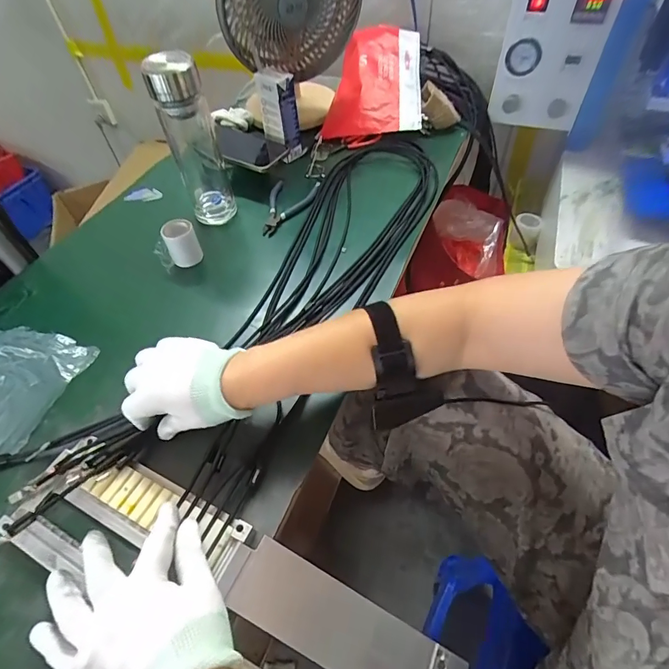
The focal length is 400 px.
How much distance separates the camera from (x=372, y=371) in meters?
0.356

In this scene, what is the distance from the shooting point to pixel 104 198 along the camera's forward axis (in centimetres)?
157.5

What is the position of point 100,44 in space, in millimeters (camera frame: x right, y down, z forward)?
(-789, -978, 1348)

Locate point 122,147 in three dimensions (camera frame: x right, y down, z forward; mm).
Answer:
(-849, -750, 1601)

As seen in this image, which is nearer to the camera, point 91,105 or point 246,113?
point 246,113

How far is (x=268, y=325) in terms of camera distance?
0.475 m

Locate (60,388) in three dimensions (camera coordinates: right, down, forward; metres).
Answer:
(-0.298, 0.058, 0.434)

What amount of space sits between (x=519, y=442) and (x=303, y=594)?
0.240 m

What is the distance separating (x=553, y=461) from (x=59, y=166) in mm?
2204

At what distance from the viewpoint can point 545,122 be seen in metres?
0.770

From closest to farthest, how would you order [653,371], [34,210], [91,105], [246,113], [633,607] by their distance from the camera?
[653,371], [633,607], [246,113], [91,105], [34,210]

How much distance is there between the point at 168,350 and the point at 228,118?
0.583 meters

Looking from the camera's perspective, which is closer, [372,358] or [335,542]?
[372,358]

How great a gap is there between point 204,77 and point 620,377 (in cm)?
130.4

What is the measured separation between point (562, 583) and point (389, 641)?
18.9cm

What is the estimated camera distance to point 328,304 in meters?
0.500

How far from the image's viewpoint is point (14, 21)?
1.356 m

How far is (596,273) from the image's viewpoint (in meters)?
0.261

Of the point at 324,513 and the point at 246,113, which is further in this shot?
the point at 324,513

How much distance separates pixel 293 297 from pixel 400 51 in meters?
0.566

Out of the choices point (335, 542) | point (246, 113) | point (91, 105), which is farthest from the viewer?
point (91, 105)

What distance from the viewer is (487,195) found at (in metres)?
0.926

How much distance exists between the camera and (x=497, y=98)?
2.409 ft
